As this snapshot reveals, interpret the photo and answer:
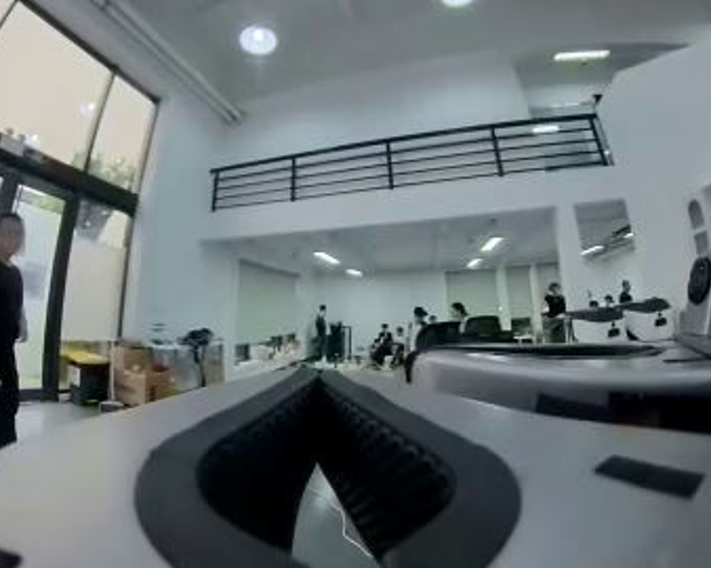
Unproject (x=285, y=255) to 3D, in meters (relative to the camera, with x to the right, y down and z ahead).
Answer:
(-1.348, -0.526, 5.985)

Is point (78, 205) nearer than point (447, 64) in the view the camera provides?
Yes

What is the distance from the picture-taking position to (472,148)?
410.6cm

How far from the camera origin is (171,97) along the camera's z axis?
373.4cm

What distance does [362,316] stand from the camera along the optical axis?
267.93 inches

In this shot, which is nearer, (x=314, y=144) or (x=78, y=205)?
(x=78, y=205)

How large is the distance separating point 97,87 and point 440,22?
5197 millimetres

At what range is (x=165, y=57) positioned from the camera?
3259 mm

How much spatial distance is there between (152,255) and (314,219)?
2.280 meters

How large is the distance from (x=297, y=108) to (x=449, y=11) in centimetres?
296.1

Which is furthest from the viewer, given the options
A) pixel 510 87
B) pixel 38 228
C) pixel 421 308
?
pixel 421 308

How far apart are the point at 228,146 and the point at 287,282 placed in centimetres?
318.8

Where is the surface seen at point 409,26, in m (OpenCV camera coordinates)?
(0.970, -3.960, 3.944)

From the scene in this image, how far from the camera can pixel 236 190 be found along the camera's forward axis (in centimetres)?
472.8

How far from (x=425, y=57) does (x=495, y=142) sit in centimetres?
198.8

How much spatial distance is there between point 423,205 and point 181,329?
3.820m

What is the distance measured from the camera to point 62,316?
278.7cm

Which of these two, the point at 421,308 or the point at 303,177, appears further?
the point at 421,308

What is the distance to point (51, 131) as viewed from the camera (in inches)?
92.09

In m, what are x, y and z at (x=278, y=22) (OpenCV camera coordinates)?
(-1.108, -3.991, 3.715)

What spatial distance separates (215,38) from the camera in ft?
12.407

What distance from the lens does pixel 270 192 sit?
15.156 ft

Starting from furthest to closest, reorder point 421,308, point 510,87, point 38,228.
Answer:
point 421,308, point 510,87, point 38,228
